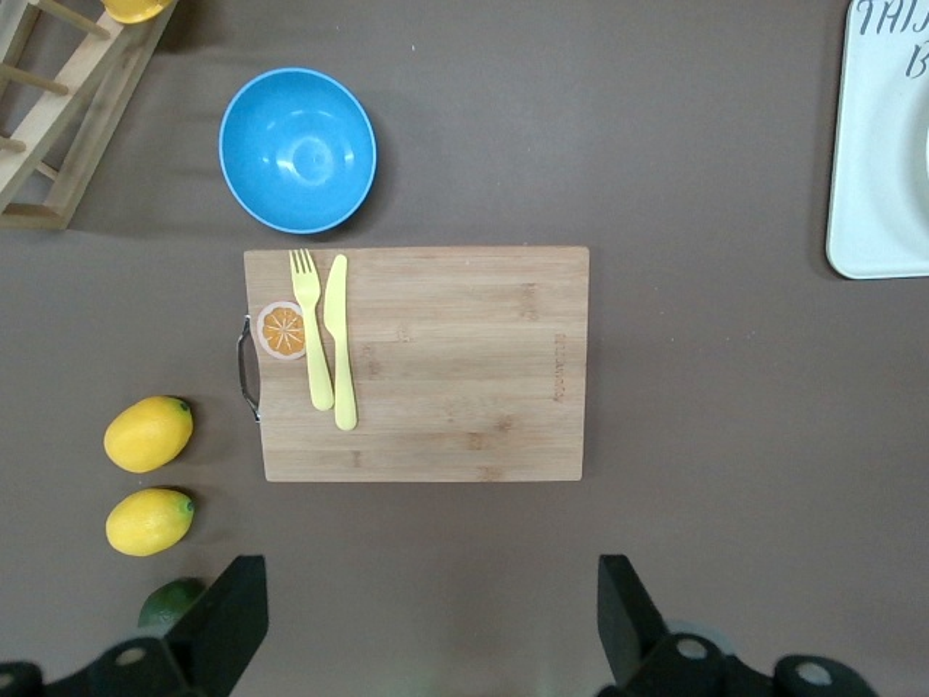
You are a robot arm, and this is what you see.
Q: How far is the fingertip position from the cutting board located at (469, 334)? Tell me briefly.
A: Around 39.4 centimetres, I'd say.
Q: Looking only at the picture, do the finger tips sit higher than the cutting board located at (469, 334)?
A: No.
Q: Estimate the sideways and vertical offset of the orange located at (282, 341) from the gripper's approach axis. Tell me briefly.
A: Move the gripper 17.3 centimetres left and 4.1 centimetres up.
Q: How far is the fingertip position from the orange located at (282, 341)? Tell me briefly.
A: Around 42.8 centimetres, I'd say.
